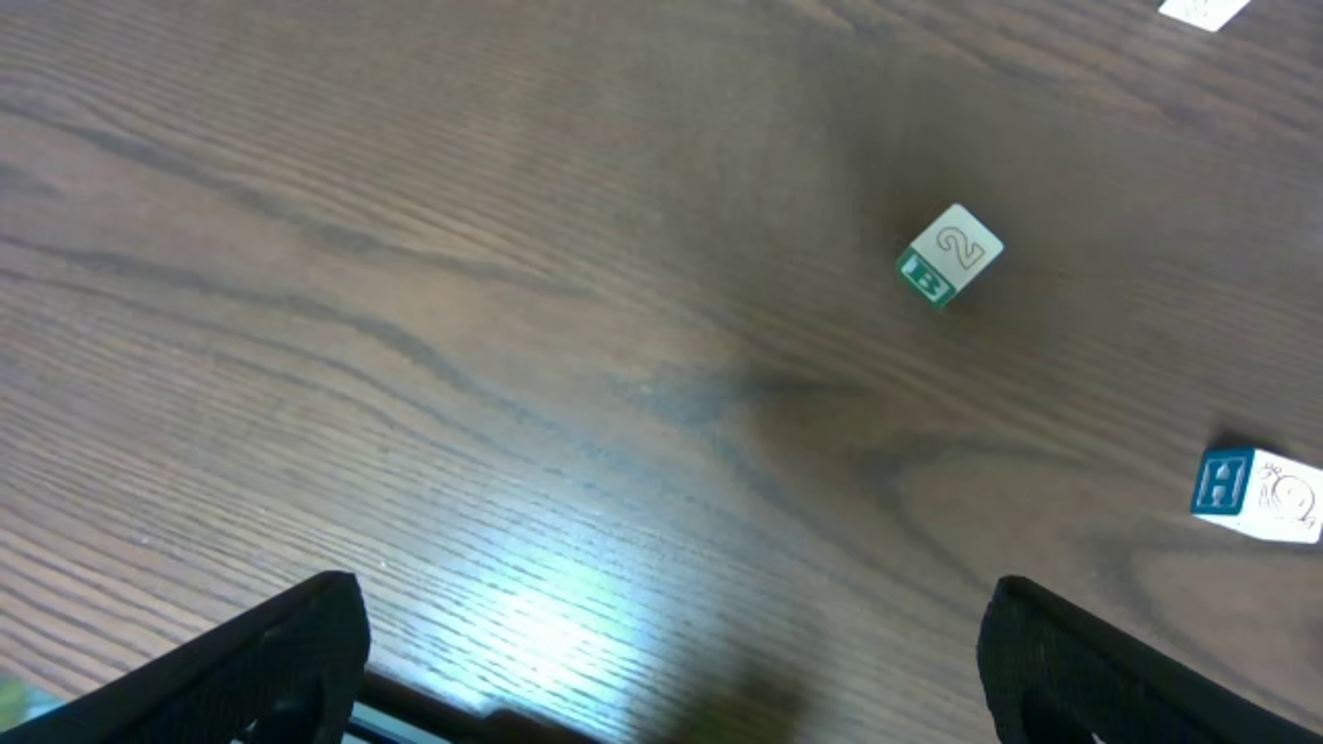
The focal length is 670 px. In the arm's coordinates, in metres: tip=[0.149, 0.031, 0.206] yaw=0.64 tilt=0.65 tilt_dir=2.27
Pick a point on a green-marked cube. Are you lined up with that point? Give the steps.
Green-marked cube: at (951, 257)
Spot straight below the gripper: (682, 536)
Gap right in the picture ≈ 0.119 m
Gap up in the picture ≈ 0.122 m
Picture right, in the arm's axes = (cos(yaw), sin(yaw)) = (cos(0.64), sin(0.64)) = (0.802, 0.597)
Picture up, in the arm's axes = (-sin(yaw), cos(yaw)) = (-0.597, 0.802)
Move = gap right * picture right + gap up * picture up = 0.119 * (0.802, 0.597) + 0.122 * (-0.597, 0.802) = (0.023, 0.169) m
New position = tip + move = (0.149, 0.031) + (0.023, 0.169) = (0.172, 0.200) m
Length of the move = sqrt(0.023^2 + 0.169^2) = 0.171 m
Lined up (within 0.02 m)? 0.171 >= 0.02, so no
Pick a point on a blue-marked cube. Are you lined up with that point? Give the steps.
Blue-marked cube: at (1257, 492)
Spot straight below the gripper: (682, 536)
Gap right in the picture ≈ 0.234 m
Gap up in the picture ≈ 0.021 m
Picture right, in the arm's axes = (cos(yaw), sin(yaw)) = (cos(0.64), sin(0.64)) = (0.802, 0.597)
Picture up, in the arm's axes = (-sin(yaw), cos(yaw)) = (-0.597, 0.802)
Move = gap right * picture right + gap up * picture up = 0.234 * (0.802, 0.597) + 0.021 * (-0.597, 0.802) = (0.175, 0.157) m
New position = tip + move = (0.149, 0.031) + (0.175, 0.157) = (0.324, 0.188) m
Length of the move = sqrt(0.175^2 + 0.157^2) = 0.235 m
Lined up (within 0.02 m)? 0.235 >= 0.02, so no
